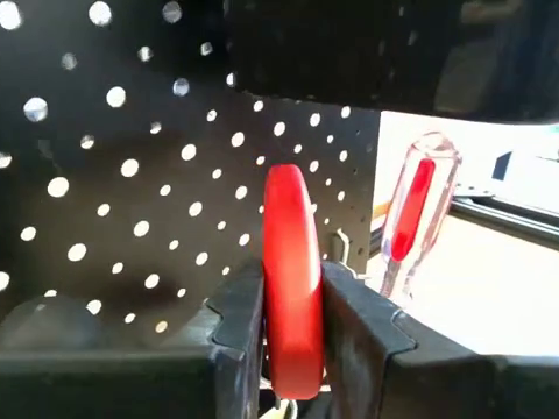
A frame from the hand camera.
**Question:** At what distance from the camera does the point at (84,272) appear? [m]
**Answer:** I'd estimate 0.13 meters.

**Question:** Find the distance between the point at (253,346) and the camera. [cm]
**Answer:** That's 6 centimeters.

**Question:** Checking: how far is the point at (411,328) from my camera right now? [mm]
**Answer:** 68 millimeters or so.

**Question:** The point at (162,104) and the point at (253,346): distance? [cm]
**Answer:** Around 10 centimeters, point to point.

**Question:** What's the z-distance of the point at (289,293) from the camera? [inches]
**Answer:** Roughly 3 inches.

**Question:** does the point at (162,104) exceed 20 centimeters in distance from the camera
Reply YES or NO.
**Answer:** NO

